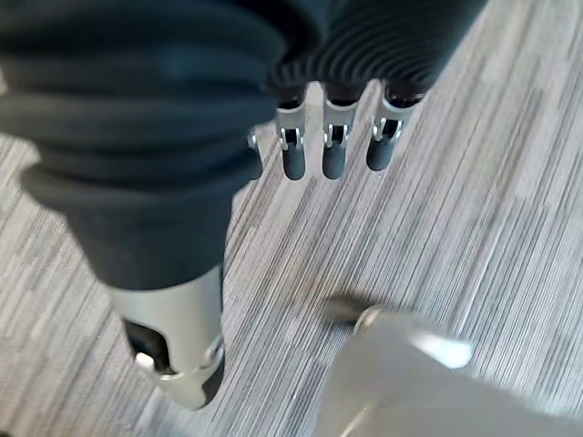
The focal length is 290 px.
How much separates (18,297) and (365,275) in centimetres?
99.6

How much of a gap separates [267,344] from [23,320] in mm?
749

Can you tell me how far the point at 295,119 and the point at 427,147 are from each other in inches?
21.18

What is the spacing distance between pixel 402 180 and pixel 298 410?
488 mm

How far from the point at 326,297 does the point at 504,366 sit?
309mm

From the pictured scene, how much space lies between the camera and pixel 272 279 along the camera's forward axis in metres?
0.603

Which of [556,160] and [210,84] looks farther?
[556,160]

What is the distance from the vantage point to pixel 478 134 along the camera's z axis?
549 millimetres

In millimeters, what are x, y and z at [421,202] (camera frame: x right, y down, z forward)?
(275, -62, 554)

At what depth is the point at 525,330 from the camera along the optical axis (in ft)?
1.559

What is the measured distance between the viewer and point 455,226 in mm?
531

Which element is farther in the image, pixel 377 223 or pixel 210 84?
pixel 377 223

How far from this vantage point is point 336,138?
16.2 centimetres

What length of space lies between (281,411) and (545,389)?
44.2 cm

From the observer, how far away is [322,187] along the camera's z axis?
0.614 metres

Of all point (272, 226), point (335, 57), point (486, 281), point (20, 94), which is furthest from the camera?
point (272, 226)

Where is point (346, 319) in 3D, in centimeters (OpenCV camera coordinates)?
(12.9, 16.3, 54.8)

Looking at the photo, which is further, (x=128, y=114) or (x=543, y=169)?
(x=543, y=169)

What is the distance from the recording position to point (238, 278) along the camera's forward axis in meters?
0.627

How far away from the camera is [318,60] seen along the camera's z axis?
6.4 cm

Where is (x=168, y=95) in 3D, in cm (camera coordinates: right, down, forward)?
(-1.5, -1.9, 3.9)

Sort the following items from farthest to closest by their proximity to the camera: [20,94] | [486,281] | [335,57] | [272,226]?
[272,226], [486,281], [335,57], [20,94]

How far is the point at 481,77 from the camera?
0.567 m
